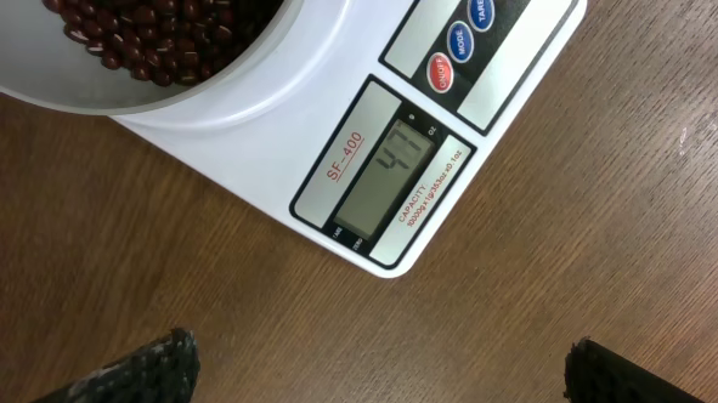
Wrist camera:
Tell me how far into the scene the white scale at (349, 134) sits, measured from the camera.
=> 6.5 inches
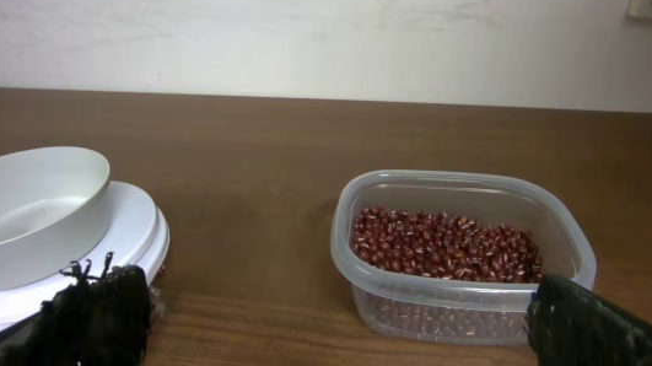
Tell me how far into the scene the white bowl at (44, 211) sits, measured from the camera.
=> 12.7 inches
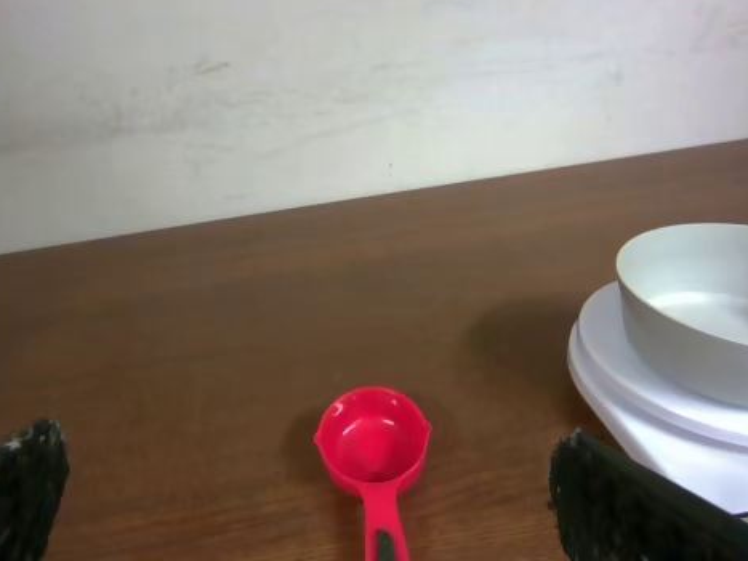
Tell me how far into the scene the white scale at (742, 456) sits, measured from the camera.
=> 9.6 inches
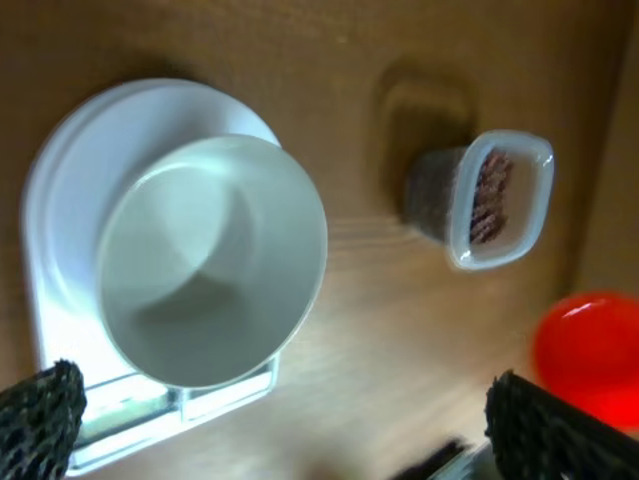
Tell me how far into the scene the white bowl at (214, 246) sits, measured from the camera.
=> 9.6 inches
